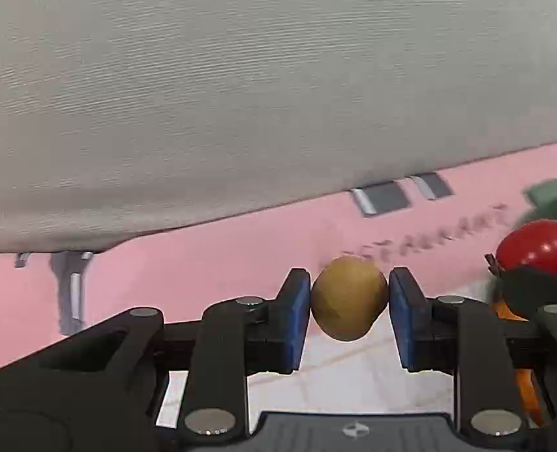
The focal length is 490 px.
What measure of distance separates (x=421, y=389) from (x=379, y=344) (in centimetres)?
4.3

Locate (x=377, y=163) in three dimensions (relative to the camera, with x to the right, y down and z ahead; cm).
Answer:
(8.5, -5.4, 41.1)

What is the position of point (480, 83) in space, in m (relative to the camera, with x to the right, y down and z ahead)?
(0.175, -0.124, 0.389)

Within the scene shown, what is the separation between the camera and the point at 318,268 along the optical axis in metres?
0.37

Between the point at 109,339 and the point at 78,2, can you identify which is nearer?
the point at 109,339

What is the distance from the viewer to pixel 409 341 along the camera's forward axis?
102 mm

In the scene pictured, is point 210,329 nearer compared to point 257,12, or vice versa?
point 210,329

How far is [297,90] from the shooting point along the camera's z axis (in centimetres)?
35.7

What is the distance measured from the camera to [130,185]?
371 millimetres

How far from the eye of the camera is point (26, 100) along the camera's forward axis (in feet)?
1.04

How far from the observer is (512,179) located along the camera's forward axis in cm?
41.3

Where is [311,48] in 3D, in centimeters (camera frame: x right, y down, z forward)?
(2.2, -12.9, 34.1)

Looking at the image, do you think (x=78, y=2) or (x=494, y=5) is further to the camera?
(x=494, y=5)

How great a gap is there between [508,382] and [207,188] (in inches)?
13.26

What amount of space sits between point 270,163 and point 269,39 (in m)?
0.10

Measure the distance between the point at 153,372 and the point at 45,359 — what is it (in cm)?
2.1

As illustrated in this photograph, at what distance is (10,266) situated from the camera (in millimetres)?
365

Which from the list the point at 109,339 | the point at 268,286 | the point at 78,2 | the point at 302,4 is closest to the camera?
the point at 109,339

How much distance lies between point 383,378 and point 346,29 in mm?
250

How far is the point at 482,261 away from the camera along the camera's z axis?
36.1 cm

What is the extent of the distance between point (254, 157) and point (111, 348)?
300mm

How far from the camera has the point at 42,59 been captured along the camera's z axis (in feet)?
1.00

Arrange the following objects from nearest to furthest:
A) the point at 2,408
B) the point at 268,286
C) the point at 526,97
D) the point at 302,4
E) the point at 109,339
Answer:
1. the point at 2,408
2. the point at 109,339
3. the point at 302,4
4. the point at 268,286
5. the point at 526,97
